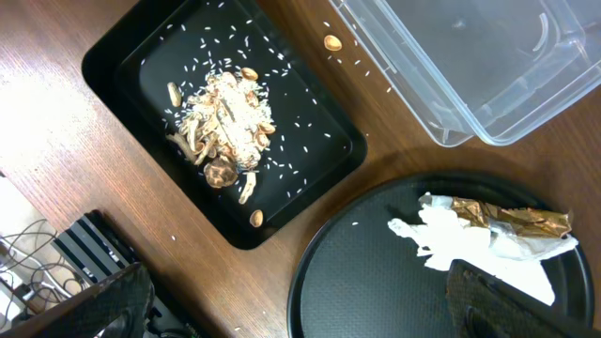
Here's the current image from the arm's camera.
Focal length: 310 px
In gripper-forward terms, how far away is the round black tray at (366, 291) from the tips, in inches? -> The axial distance from the jaws to the round black tray at (366, 291) is 8.0 inches.
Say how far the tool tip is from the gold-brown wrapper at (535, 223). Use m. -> From the fingertips, the distance to the gold-brown wrapper at (535, 223) comes to 0.348 meters.
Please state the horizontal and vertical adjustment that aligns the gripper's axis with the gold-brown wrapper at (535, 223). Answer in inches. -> To line the gripper up with the gold-brown wrapper at (535, 223) in its own frame, it should move 10.1 inches to the right and 4.9 inches down.
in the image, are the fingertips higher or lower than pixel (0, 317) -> The fingertips are higher in the image.
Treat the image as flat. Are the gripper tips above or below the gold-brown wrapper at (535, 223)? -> In the image, the gripper tips are below the gold-brown wrapper at (535, 223).
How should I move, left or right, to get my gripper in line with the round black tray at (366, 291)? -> The round black tray at (366, 291) is positioned to the gripper's right.
